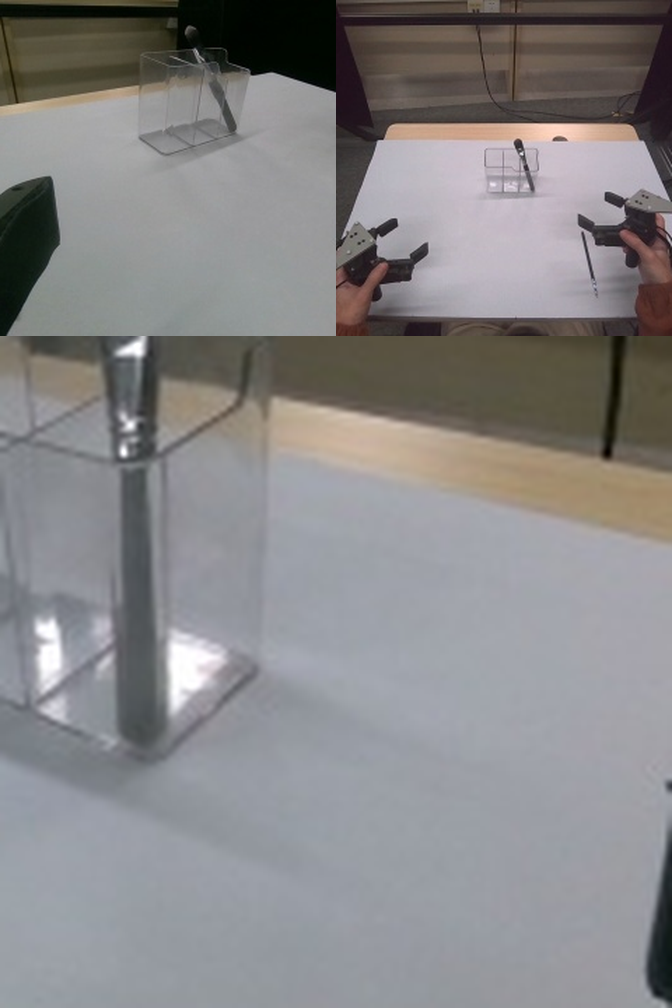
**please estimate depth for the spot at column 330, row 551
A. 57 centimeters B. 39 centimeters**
B

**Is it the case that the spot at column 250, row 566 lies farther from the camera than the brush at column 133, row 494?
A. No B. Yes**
B

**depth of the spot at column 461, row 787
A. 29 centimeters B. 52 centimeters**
A

